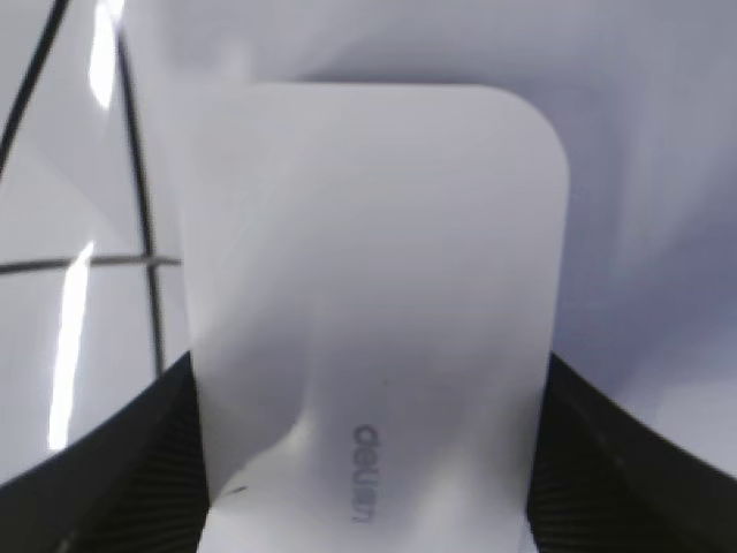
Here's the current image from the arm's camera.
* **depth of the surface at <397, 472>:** 10.8 cm.
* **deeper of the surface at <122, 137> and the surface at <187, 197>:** The surface at <122, 137>.
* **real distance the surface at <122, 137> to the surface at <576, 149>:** 9.4 cm.
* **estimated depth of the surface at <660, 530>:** 6.1 cm.
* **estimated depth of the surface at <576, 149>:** 10.9 cm.
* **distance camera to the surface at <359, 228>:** 9.4 cm.
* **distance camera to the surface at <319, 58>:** 10.9 cm.
